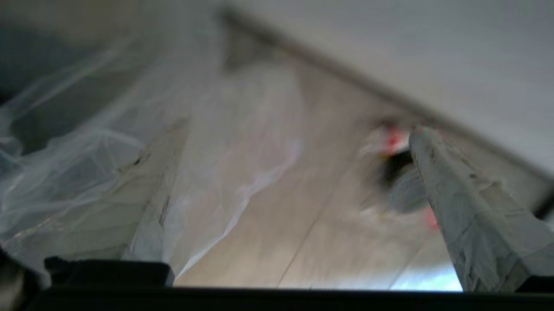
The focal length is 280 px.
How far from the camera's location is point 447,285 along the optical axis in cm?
96.2

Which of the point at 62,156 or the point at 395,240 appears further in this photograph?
the point at 395,240

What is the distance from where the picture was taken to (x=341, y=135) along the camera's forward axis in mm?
660

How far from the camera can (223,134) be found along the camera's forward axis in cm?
58.1

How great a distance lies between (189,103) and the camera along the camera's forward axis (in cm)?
55.4

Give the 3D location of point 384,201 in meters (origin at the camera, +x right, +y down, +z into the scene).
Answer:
(0.292, 0.122, 0.761)

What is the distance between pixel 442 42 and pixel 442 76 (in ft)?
0.255

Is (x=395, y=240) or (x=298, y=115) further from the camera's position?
(x=395, y=240)

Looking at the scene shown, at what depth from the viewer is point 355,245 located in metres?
0.788

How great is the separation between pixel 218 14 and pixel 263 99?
179 millimetres

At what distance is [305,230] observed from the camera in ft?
2.385

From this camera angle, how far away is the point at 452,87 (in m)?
0.693

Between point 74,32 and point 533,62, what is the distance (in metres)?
1.048

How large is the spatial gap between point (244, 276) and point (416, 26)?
728 millimetres

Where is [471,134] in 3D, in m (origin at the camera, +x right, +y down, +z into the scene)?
(0.531, -0.062, 0.759)

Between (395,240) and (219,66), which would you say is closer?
(219,66)

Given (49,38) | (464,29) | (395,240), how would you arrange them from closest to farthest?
(49,38)
(464,29)
(395,240)

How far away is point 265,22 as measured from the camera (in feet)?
1.761

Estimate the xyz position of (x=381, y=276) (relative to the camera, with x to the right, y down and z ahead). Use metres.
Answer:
(0.321, 0.369, 0.861)

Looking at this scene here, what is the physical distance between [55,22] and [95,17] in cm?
6.2

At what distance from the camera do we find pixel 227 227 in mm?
647

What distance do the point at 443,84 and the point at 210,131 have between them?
569 mm

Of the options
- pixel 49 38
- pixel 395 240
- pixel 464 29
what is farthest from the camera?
pixel 395 240
